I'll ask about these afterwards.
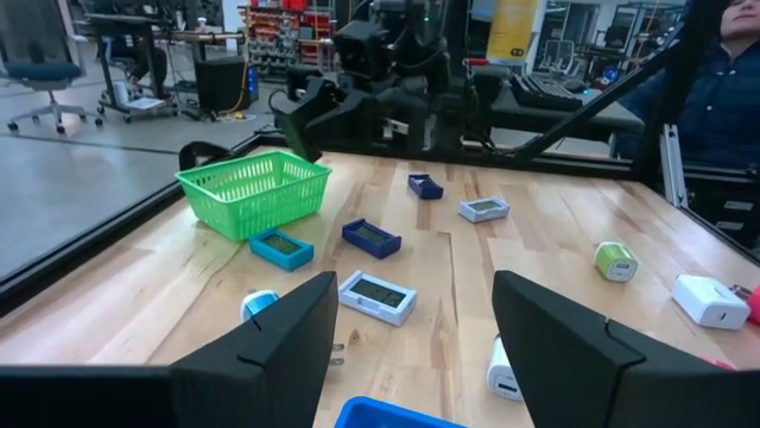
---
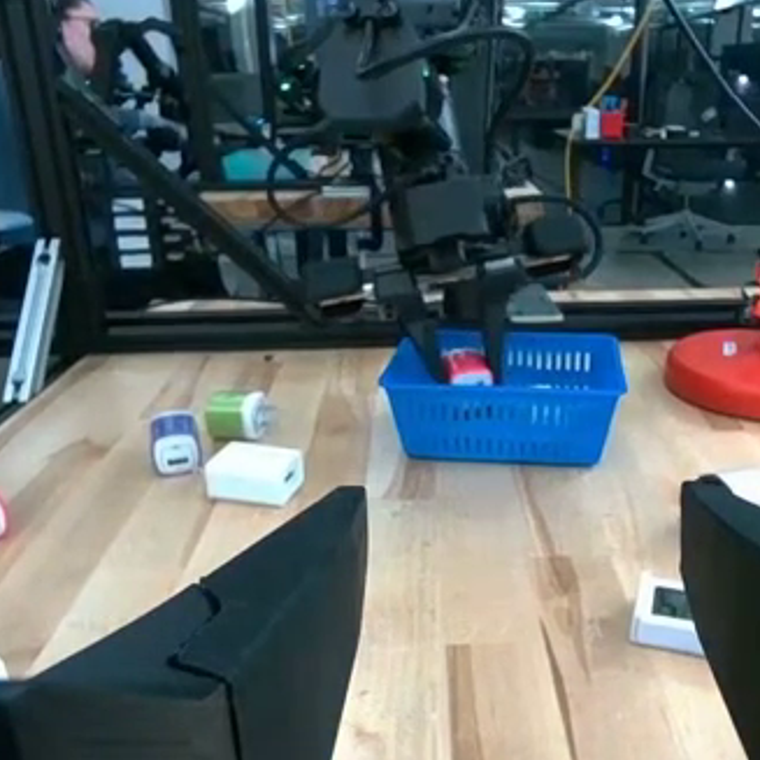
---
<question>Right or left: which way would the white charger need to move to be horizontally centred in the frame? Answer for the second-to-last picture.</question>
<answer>left</answer>
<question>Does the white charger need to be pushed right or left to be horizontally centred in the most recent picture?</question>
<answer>right</answer>
